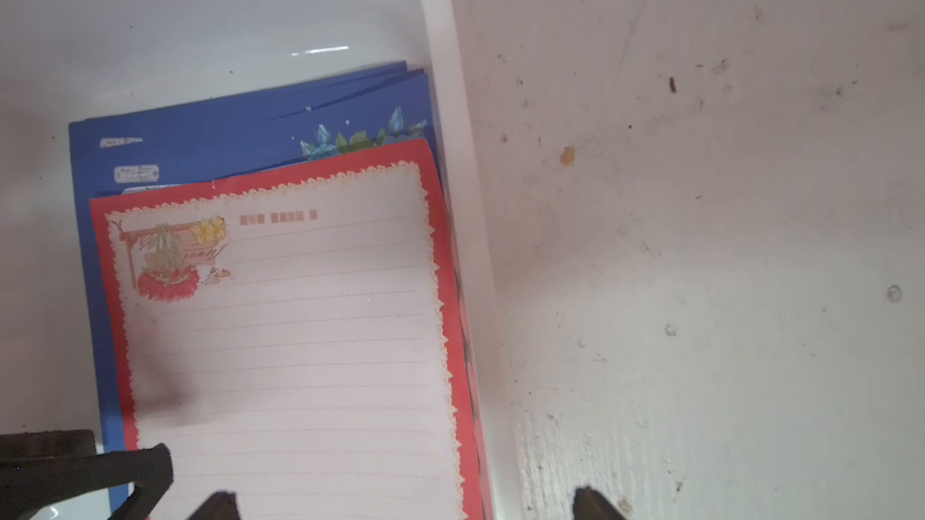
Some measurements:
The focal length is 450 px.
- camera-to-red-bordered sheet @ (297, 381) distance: 0.21 m.
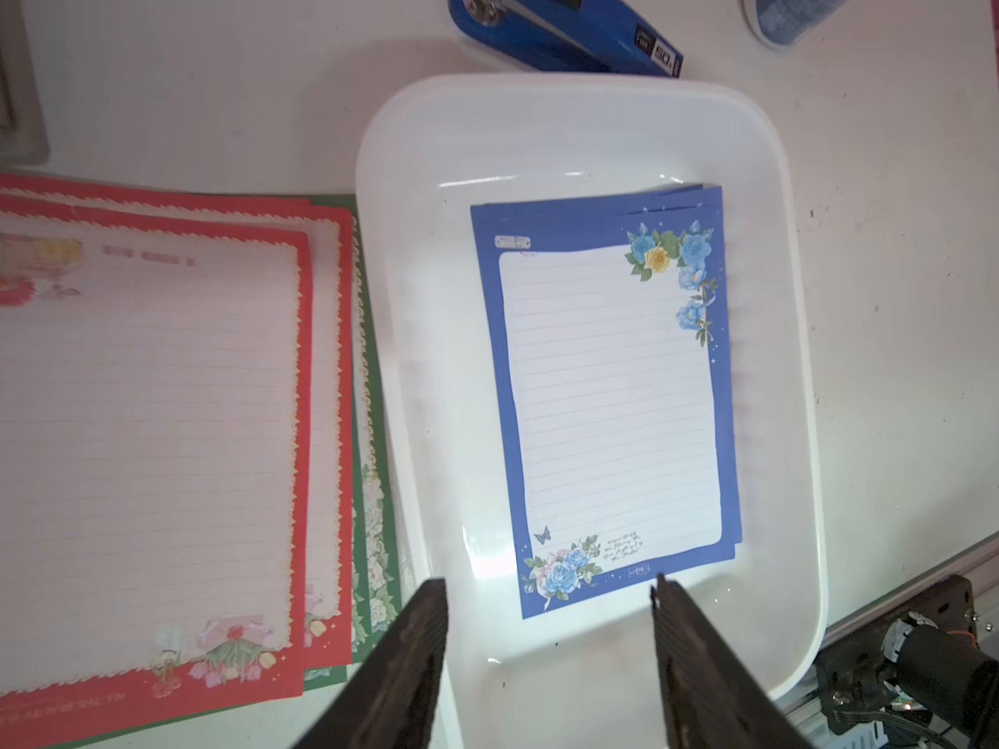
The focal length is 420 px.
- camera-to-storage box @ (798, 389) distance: 0.29 m.
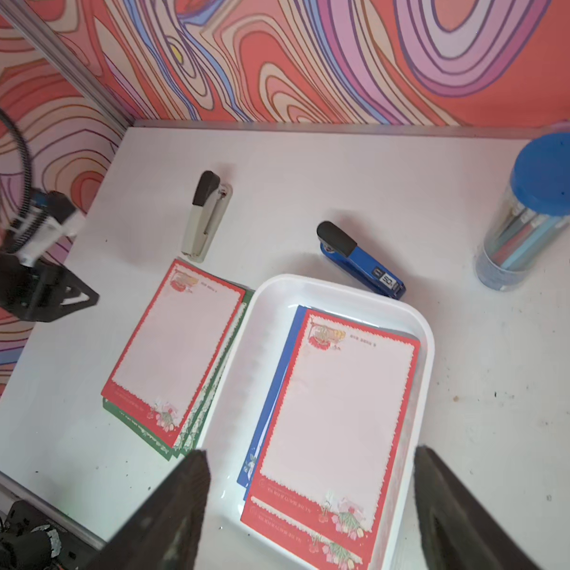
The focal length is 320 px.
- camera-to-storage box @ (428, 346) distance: 0.38 m.
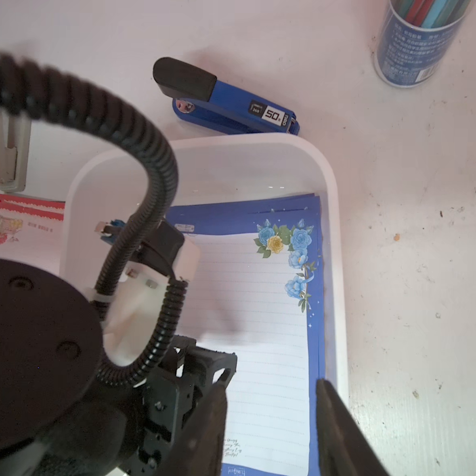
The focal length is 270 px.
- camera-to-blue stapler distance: 0.27 m.
